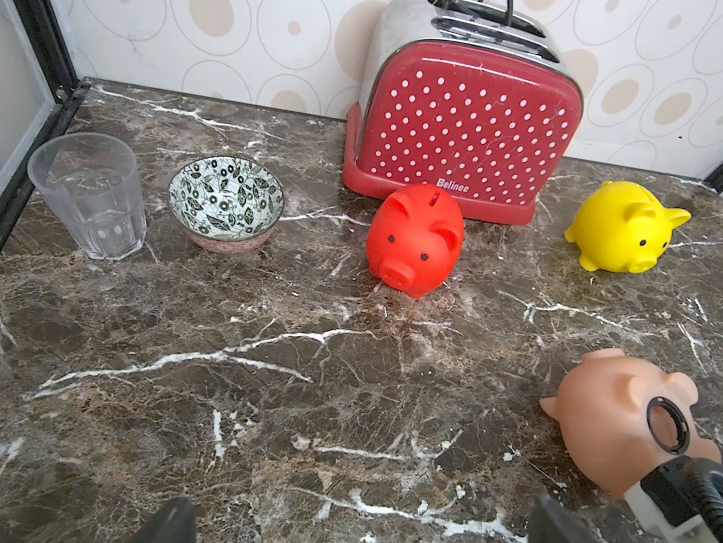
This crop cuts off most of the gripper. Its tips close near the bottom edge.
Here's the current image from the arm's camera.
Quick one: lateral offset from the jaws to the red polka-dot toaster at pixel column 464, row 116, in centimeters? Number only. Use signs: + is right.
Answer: 11.9
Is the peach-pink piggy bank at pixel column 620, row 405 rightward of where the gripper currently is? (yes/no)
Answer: yes
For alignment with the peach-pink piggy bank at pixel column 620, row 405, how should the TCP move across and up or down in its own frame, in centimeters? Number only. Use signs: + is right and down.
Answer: (21.9, 13.5)
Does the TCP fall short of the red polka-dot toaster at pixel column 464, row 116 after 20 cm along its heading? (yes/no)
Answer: yes
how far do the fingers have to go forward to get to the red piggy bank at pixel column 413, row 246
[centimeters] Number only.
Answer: 30.9
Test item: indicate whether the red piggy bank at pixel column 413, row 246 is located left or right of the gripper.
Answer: right
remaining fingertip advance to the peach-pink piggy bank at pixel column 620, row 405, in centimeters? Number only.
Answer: 19.3
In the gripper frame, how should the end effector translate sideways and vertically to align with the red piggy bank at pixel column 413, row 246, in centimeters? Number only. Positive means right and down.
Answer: (5.4, 4.6)
